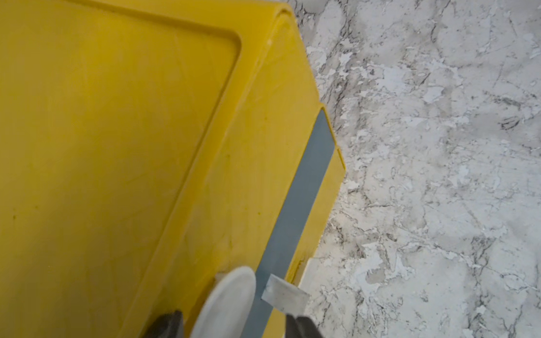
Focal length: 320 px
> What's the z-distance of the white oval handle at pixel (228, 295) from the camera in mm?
Approximately 108 millimetres
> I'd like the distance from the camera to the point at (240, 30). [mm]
Approximately 94 millimetres
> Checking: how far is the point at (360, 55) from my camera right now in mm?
Approximately 319 millimetres
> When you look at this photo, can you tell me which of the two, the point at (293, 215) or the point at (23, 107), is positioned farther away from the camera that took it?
The point at (293, 215)
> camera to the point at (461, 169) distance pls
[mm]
Approximately 278 millimetres
